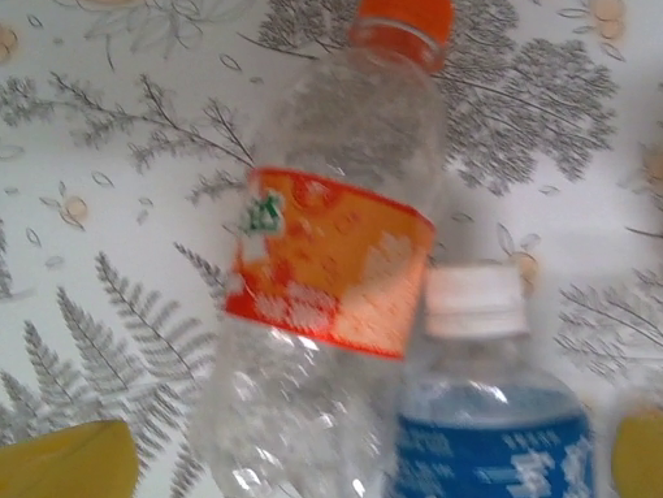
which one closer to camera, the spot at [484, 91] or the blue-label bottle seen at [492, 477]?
The blue-label bottle seen at [492, 477], it seems.
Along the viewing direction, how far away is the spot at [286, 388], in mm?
130 mm from the camera.
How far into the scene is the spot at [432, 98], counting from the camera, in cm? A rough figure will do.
The camera is 14 cm from the spot at [432, 98].
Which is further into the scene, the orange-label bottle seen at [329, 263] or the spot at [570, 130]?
The more distant is the spot at [570, 130].
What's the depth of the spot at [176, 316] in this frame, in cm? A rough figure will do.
19 cm, roughly.
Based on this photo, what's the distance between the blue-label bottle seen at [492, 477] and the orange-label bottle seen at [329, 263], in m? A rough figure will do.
Somewhere around 0.07 m.
